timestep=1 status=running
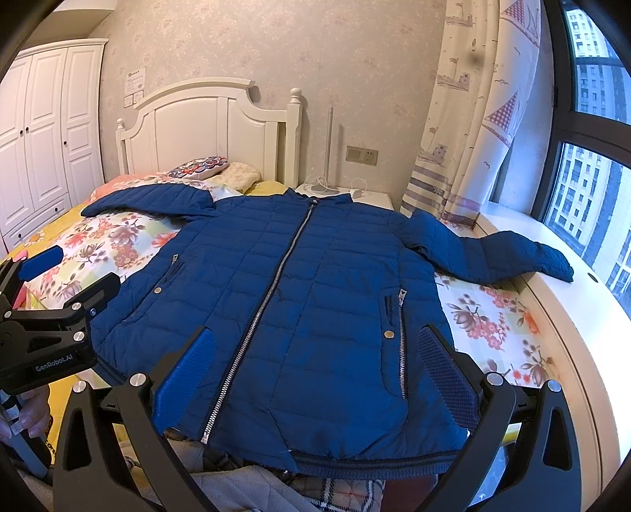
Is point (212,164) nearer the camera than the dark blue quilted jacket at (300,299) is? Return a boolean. false
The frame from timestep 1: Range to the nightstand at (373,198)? 125.1 cm
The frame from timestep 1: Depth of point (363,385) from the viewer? 22.7 cm
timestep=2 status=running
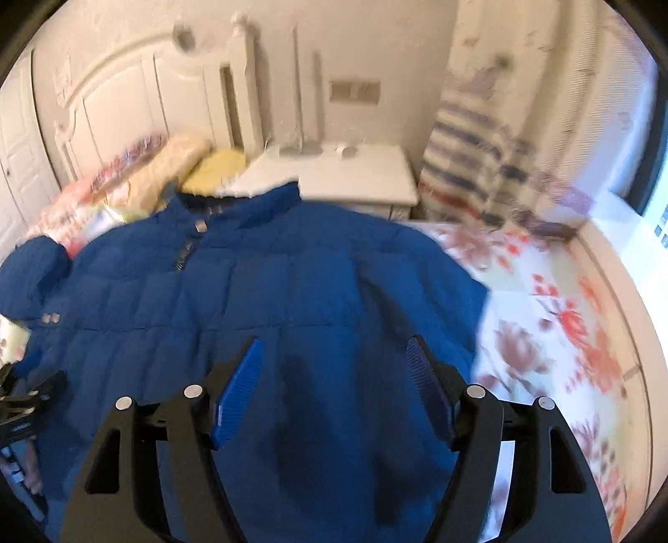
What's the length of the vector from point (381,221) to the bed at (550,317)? 21.7 cm
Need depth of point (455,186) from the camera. 60.7 cm
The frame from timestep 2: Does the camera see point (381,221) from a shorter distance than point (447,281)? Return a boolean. false
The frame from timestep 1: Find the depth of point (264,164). 133.3 cm
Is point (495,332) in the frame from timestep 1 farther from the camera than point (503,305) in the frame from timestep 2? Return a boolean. true
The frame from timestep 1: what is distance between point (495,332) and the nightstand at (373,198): 104.0 cm
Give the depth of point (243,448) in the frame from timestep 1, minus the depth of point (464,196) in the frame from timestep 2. -44.7 cm
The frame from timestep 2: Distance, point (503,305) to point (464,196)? 49.0 cm
